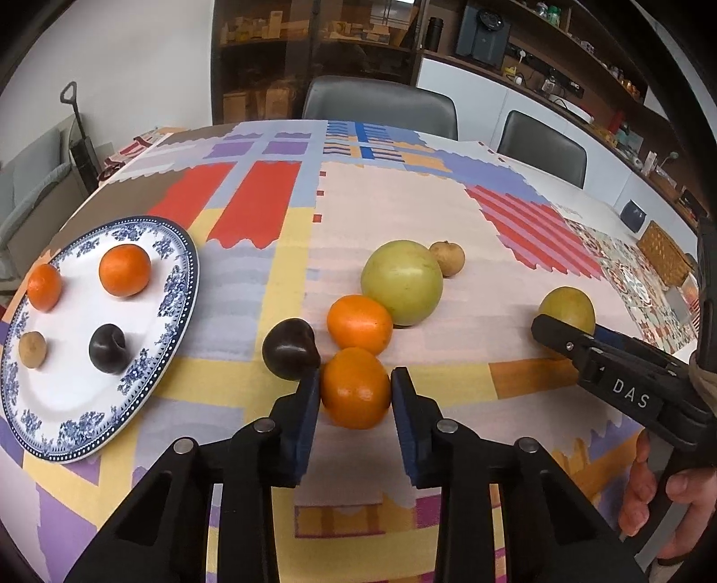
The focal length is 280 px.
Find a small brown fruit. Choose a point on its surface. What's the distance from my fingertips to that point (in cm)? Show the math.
Where the fingertips would meet: pixel (354, 377), depth: about 13.1 cm
Small brown fruit: pixel (449, 256), depth: about 18.4 cm
Ahead = object depth - fingertip depth = 18.4 - 13.1 = 5.3 cm
Right of the fingertips: about 6.6 cm
Down from the fingertips: about -6.9 cm
Total distance = sqrt(ahead^2 + right^2 + down^2) = sqrt(5.3^2 + 6.6^2 + (-6.9)^2) = 10.9 cm
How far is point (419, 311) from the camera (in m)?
0.147
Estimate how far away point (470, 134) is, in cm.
92.8
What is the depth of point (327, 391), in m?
0.108
